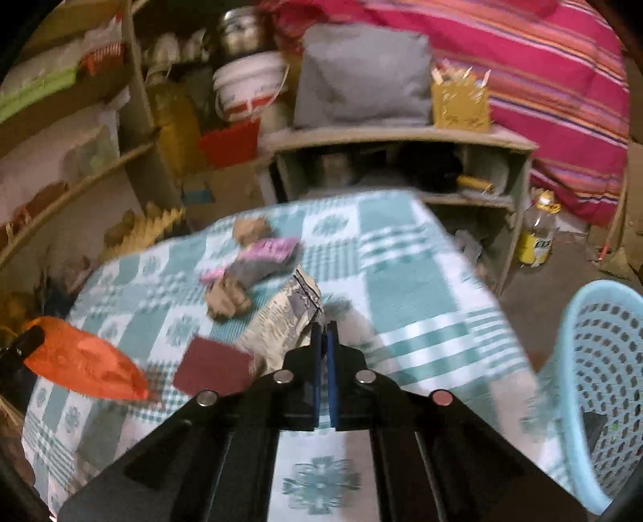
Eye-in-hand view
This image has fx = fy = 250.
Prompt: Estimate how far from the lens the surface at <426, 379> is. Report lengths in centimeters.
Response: About 15.1cm

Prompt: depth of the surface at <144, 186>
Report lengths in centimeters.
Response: About 72.0cm

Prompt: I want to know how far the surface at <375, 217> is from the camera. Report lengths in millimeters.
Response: About 335mm

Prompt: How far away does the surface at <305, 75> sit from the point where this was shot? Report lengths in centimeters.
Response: About 65.9cm

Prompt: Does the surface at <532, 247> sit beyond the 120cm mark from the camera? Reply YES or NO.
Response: NO

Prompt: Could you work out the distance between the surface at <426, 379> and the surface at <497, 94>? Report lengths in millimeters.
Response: About 1015mm

